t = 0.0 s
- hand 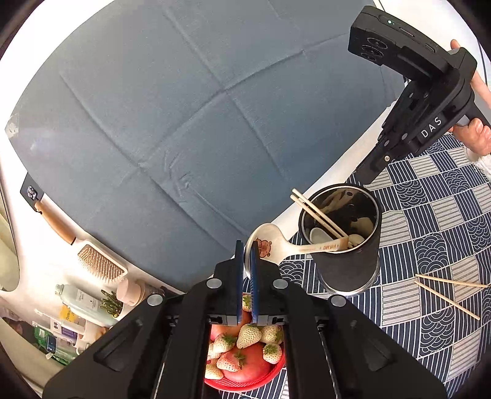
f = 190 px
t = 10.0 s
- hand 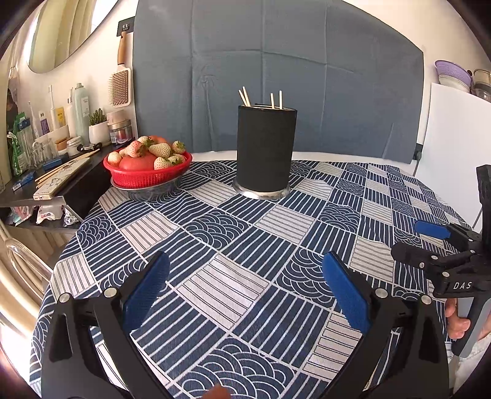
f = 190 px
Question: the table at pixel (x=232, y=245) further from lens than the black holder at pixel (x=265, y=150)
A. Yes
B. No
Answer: B. No

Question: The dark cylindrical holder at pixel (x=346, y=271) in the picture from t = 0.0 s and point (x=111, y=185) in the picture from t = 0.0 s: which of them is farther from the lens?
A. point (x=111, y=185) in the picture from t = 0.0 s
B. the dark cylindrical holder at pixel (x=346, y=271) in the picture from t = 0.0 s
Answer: A. point (x=111, y=185) in the picture from t = 0.0 s

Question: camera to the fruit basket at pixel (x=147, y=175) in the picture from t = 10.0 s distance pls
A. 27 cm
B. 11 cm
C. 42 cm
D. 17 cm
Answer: A. 27 cm

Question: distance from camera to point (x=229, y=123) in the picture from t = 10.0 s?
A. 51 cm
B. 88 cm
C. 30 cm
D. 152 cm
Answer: A. 51 cm

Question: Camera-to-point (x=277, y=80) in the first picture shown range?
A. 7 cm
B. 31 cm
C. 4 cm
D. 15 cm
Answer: B. 31 cm

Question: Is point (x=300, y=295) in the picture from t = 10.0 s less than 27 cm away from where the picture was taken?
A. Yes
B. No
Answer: A. Yes

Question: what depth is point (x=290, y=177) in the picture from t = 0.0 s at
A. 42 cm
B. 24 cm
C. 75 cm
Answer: A. 42 cm

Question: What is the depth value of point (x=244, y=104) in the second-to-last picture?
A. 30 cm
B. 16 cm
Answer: A. 30 cm

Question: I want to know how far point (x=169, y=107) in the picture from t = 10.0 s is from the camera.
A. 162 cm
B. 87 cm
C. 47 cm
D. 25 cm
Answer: C. 47 cm

